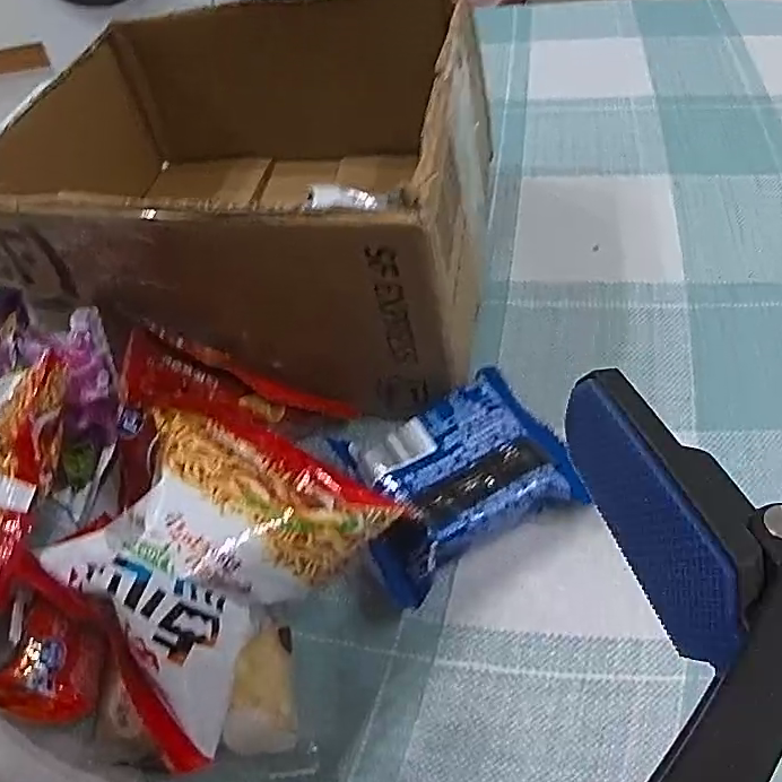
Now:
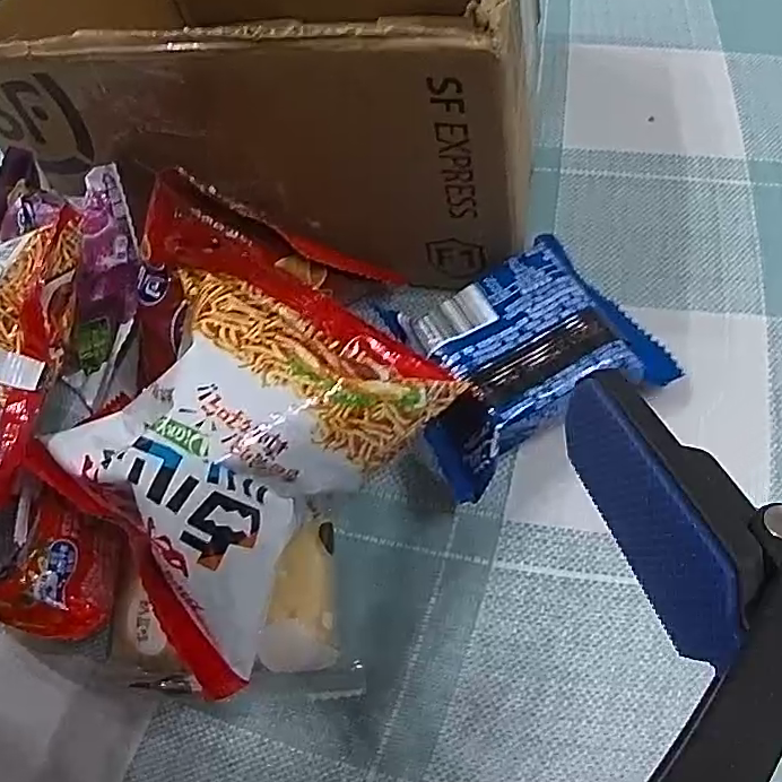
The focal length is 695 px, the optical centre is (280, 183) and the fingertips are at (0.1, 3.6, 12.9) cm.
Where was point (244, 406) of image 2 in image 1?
[205, 531]
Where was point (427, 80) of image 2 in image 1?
[364, 249]
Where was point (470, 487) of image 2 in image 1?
[412, 596]
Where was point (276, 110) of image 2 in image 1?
[236, 270]
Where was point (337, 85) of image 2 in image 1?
[286, 253]
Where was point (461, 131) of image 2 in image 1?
[397, 291]
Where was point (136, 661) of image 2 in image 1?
[117, 743]
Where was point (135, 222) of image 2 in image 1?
[114, 361]
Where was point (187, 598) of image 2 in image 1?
[158, 688]
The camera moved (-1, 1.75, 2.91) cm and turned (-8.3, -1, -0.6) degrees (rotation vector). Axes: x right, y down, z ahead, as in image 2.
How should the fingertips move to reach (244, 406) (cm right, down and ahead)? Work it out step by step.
Match in image 1: (205, 531)
Lens distortion: too large to triangulate
Estimated depth ≈ 15.4 cm
Right of the camera ≈ -0.8 cm
Down from the camera ≈ 5.1 cm
Offset = (right, down, depth) - fingertips = (-0.8, 5.1, 15.4) - (0.1, 3.6, 12.9) = (-0.9, 1.5, 2.5) cm
Is that point where the fingertips would close? no
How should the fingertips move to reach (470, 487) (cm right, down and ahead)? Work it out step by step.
Match in image 1: (412, 596)
Lens distortion: noticeable, but triangulation still works here
Without the rotation = (412, 596) rotated by (8.3, 1, 0.6) degrees = (411, 472)
Shift in x = 411 - 470 = -59 px
Pixels from centre = 411 - 280 = 131 px
Depth = (focal length * move right - pixels from centre * move ahead) / shift = (695 * (-1) - 131 * 2.91) / (-59) = (-695 - 381.21) / (-59) = -1076.21 / (-59) = 18.2 cm
Right of the camera ≈ 5.5 cm
Down from the camera ≈ 8.8 cm
Offset = (right, down, depth) - fingertips = (5.5, 8.8, 18.2) - (0.1, 3.6, 12.9) = (5.4, 5.2, 5.3) cm
Is that point where the fingertips would close? no
